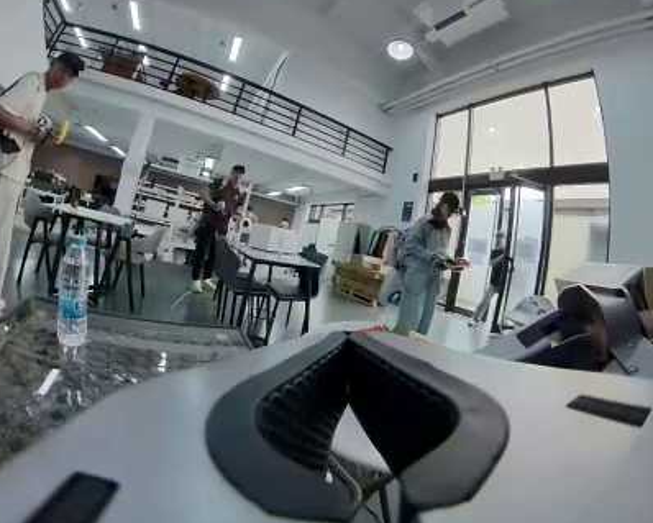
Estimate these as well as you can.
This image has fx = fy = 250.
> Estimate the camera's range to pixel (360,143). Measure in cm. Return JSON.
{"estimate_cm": 480}
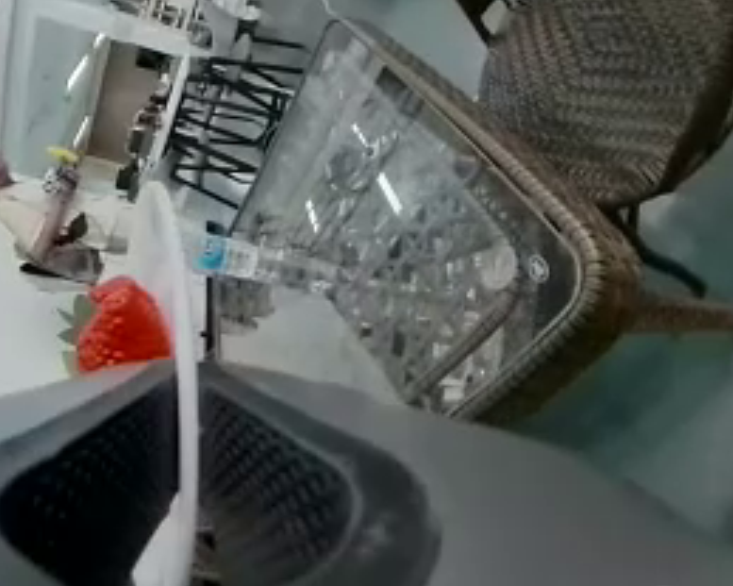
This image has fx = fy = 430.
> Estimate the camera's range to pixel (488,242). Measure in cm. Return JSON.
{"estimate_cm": 31}
